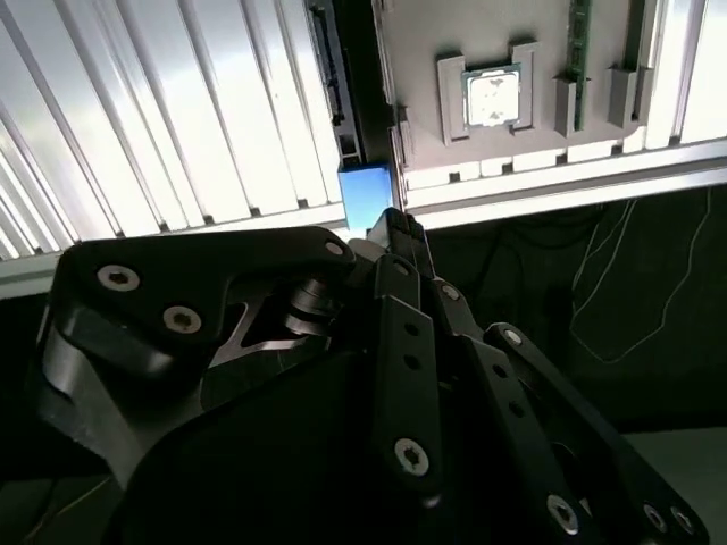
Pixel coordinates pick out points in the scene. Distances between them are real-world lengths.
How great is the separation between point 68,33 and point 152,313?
1.065 ft

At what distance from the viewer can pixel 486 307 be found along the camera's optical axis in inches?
55.55

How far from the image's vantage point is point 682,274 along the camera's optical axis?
1355 mm

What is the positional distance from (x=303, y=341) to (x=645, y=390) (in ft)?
6.095

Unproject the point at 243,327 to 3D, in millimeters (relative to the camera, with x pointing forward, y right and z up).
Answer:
(101, -27, -13)

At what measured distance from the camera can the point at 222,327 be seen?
0.077 metres

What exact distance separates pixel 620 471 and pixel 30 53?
0.400 metres

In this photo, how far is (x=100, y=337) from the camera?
0.069 m

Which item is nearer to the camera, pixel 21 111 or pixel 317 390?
pixel 317 390

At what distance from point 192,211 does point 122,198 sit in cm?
5.7

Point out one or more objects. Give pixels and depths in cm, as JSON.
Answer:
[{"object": "ribbed desk", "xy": [170, 112], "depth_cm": 32.3}, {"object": "chip", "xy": [490, 97], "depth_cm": 29.3}, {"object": "grey tray", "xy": [476, 22], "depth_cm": 28.2}, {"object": "disk", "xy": [365, 196], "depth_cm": 18.3}]

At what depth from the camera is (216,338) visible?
7.4 cm

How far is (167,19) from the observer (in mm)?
292

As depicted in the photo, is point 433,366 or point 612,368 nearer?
point 433,366

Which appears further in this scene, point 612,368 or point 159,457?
point 612,368

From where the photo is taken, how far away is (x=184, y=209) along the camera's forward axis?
362 millimetres

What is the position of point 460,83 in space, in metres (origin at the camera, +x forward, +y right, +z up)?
(0.293, 0.064, 0.122)

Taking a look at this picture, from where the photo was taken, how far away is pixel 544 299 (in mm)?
1399
